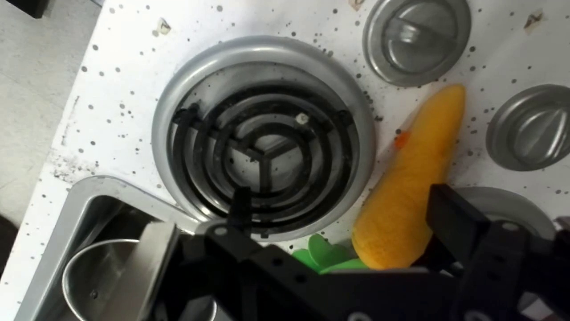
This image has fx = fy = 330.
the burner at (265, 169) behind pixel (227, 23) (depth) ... 30 mm
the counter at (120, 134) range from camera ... 208 mm
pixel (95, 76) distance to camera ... 191 mm
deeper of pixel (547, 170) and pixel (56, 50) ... pixel (56, 50)
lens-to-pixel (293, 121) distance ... 193 mm
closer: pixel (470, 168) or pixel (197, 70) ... pixel (197, 70)
